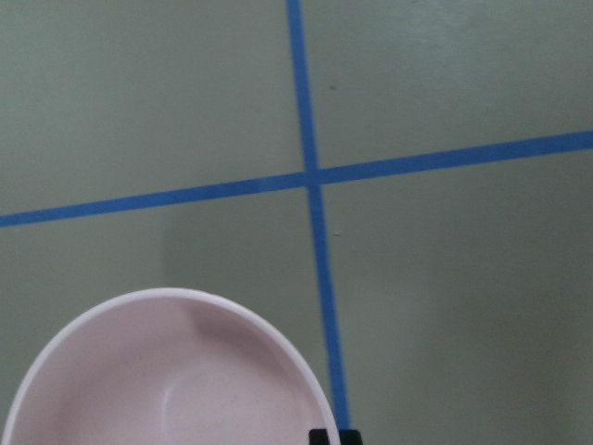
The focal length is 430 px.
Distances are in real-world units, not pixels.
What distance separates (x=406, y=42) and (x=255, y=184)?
131mm

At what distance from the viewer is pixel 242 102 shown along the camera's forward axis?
292 mm

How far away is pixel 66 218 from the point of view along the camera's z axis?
1.074ft

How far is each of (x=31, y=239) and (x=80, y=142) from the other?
0.280 ft

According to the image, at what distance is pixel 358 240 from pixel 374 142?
0.063 m

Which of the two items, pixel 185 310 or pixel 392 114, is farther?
pixel 392 114

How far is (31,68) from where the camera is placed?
0.347 m

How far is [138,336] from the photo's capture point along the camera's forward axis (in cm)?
18.6

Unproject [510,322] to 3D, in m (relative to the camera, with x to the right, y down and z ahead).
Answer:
(0.123, 0.058, 0.245)

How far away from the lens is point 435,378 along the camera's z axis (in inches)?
10.07

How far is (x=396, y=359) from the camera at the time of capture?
0.263 metres

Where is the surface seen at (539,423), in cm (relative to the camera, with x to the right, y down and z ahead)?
(13.6, 11.3, 23.9)

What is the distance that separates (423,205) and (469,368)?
9.9cm

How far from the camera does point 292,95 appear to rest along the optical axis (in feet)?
0.939

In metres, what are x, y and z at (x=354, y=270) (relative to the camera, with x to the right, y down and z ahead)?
(0.037, 0.031, 0.272)

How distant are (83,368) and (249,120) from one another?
0.181 meters

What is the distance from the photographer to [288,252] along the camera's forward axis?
27.7 centimetres

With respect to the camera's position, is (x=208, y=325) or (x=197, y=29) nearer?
(x=208, y=325)

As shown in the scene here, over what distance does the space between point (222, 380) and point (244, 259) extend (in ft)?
0.316

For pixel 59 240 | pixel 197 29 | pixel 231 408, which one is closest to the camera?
pixel 231 408

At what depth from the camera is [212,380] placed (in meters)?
0.204

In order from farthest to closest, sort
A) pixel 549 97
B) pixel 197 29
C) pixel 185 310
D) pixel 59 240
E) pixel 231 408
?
pixel 59 240 → pixel 197 29 → pixel 549 97 → pixel 231 408 → pixel 185 310
